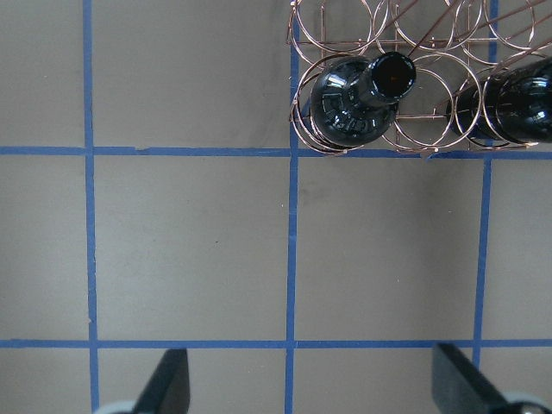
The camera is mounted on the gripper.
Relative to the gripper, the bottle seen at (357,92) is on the right.
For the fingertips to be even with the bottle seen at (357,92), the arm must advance 12.0 cm.
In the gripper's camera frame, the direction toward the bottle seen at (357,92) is up.
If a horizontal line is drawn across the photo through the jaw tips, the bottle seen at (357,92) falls above it.
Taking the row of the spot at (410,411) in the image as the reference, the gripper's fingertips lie above it.
